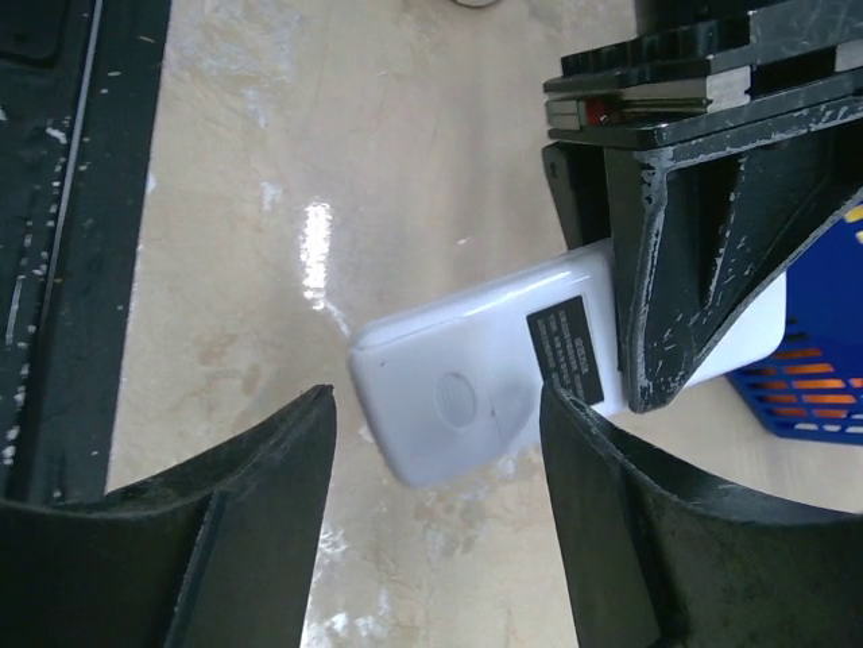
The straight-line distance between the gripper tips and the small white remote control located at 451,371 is 0.8 cm.
